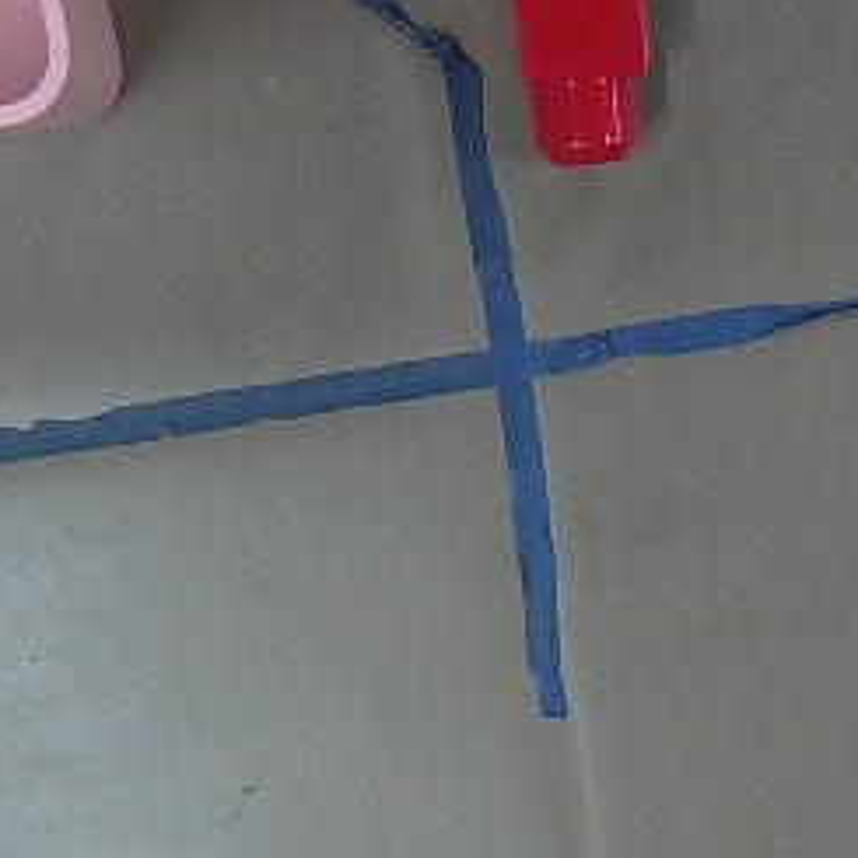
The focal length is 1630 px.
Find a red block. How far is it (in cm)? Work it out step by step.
Position in the image: (583, 33)
Edge pixels: (518, 45), (650, 32)
Span in pixels = √((650 − 518)² + (45 − 32)²) = 133 px
Actual span ≈ 3.3 cm
Distance from the camera = focal length × actual span / span in pixels = 1630 × 3.3 / 133 = 40.4 cm
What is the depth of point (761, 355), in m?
0.450
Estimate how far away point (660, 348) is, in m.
0.448
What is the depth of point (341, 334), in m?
0.446
